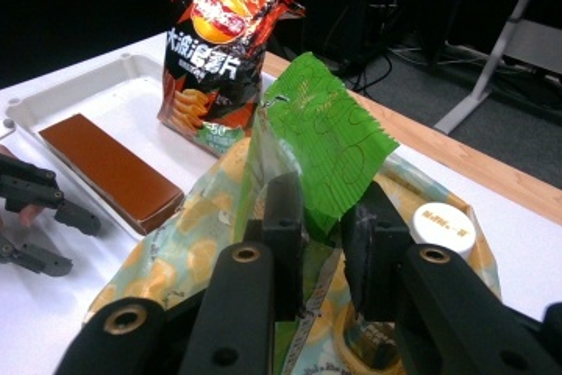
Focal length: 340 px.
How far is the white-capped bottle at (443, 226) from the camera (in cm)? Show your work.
Actual size ≈ 2.9 cm
Opposite edges: (412, 216), (475, 237)
Apparent size = √((475 - 412)² + (237 - 216)²) = 66 px
Depth = focal length · actual size / apparent size = 340 · 2.9 / 66 = 14.9 cm
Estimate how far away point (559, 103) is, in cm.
160.1
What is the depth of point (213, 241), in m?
0.232
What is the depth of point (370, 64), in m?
1.853
